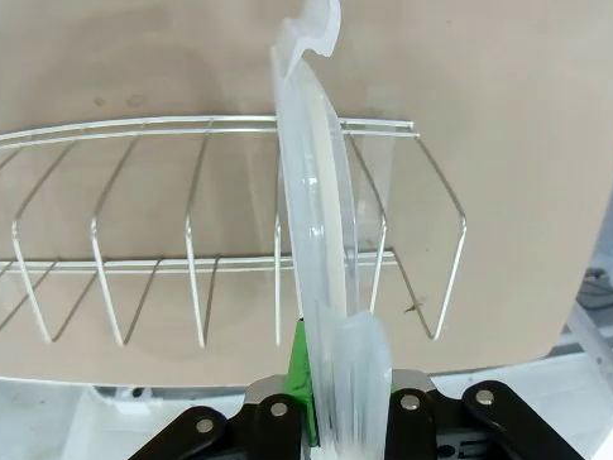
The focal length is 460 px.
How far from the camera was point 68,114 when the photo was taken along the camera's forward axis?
0.233 m

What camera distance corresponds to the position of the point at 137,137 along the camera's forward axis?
242 millimetres

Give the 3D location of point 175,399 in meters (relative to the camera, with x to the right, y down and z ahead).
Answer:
(-0.465, 0.582, 1.483)

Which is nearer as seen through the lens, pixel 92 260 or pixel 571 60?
pixel 571 60

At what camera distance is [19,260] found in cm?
26.2

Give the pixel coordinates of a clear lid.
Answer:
(321, 191)

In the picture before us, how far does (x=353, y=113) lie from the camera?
0.811ft

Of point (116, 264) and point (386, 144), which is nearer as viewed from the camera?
point (386, 144)

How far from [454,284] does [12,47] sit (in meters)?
0.323

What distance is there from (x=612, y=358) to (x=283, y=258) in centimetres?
63.9

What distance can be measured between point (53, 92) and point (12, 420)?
1.553 meters

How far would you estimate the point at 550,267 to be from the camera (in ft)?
1.020

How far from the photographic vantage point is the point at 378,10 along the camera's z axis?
0.220 meters

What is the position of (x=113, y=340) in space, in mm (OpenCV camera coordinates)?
(-144, 80, 313)

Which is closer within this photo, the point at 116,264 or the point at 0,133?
the point at 0,133

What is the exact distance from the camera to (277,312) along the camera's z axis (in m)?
0.305

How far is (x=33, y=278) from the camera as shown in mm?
282

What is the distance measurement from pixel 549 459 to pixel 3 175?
305 mm
